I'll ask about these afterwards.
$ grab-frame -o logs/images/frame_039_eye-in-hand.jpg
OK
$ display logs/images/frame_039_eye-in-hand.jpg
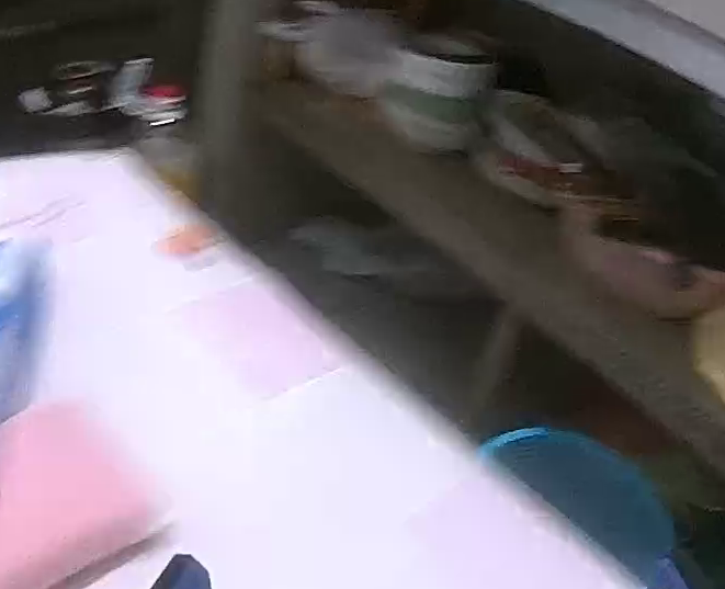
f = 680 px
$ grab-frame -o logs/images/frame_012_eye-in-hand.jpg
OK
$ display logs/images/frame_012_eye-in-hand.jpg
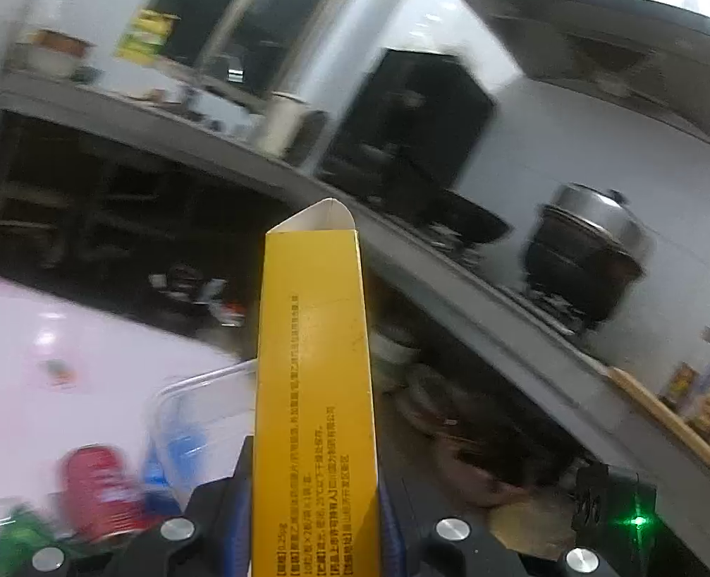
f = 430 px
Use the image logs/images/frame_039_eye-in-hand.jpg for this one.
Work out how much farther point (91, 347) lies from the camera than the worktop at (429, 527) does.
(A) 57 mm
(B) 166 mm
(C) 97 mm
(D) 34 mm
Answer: (A) 57 mm
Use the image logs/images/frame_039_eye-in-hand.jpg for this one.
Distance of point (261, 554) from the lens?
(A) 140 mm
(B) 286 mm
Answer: (B) 286 mm
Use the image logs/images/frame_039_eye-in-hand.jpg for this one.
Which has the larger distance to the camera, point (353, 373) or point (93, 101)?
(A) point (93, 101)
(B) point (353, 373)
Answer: (A) point (93, 101)
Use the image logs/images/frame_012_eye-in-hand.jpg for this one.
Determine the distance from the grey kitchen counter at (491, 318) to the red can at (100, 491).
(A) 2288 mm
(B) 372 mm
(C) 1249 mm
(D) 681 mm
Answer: (D) 681 mm
